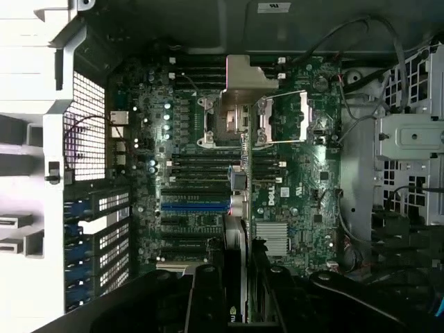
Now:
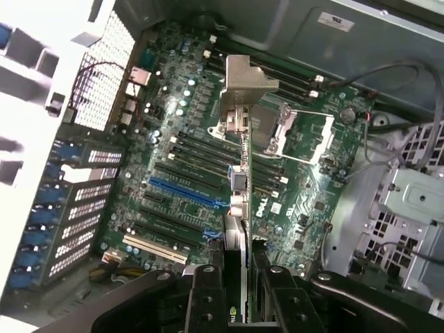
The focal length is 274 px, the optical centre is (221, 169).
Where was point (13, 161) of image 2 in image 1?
[35, 233]
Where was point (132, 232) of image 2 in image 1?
[161, 259]
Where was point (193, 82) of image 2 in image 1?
[169, 105]
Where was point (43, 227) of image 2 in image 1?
[81, 282]
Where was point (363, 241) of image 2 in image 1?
[377, 193]
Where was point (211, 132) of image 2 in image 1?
[201, 144]
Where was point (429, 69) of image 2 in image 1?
[375, 17]
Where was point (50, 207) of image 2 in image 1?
[80, 262]
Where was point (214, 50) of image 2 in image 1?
[177, 69]
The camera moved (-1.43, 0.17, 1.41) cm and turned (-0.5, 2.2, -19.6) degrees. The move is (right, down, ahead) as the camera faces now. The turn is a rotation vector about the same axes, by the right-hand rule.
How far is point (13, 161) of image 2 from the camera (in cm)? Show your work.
In image 1: (35, 233)
Lens distortion: small
Without the rotation = (35, 233) rotated by (0.5, -2.2, 19.6) degrees = (9, 163)
Shift in x = 9 - 13 = -4 px, too small to triangulate
Depth ≈ 35.0 cm
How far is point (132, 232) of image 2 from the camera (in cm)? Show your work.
In image 1: (161, 259)
Lens distortion: small
Without the rotation = (161, 259) rotated by (0.5, -2.2, 19.6) degrees = (124, 230)
Shift in x = 124 - 132 = -8 px, too small to triangulate
Depth ≈ 34.8 cm
